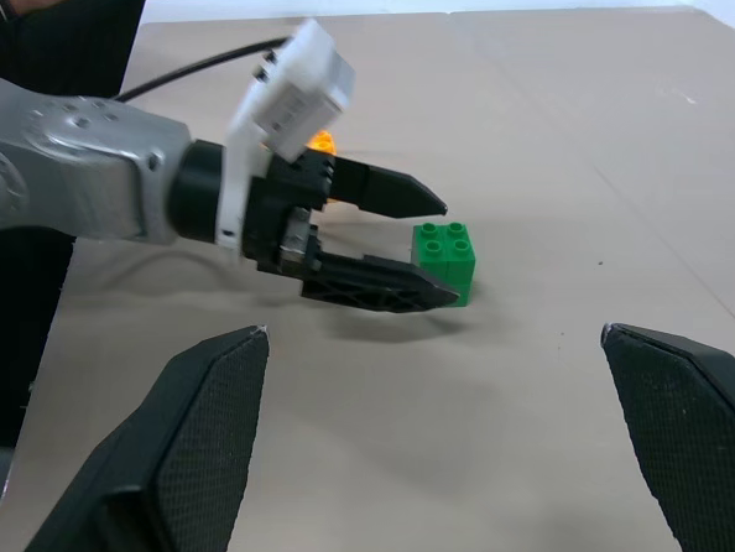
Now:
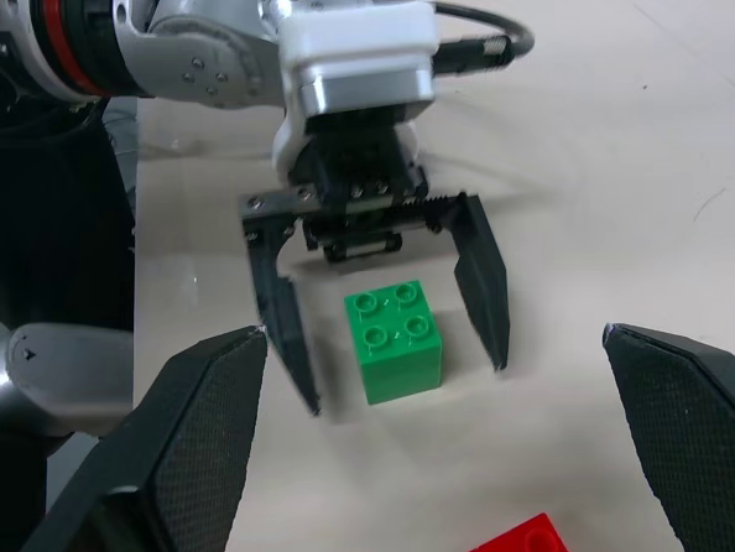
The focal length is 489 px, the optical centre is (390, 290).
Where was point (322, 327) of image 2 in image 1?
hidden
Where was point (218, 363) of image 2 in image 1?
on the gripper
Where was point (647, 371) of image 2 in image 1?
on the gripper
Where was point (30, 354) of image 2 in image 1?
out of view
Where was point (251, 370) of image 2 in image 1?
on the gripper
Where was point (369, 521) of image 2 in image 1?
out of view
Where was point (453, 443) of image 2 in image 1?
out of view
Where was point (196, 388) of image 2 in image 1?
on the gripper
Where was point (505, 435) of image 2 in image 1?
out of view
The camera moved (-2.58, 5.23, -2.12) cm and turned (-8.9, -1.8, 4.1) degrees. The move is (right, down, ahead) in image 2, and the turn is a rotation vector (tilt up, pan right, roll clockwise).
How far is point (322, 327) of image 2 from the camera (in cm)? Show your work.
Same point in image 1: hidden, so can't triangulate
Estimated depth ≈ 22.5 cm
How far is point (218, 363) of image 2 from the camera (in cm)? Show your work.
Same point in image 1: it moves with the camera, so can't triangulate
Estimated depth ≈ 7.6 cm
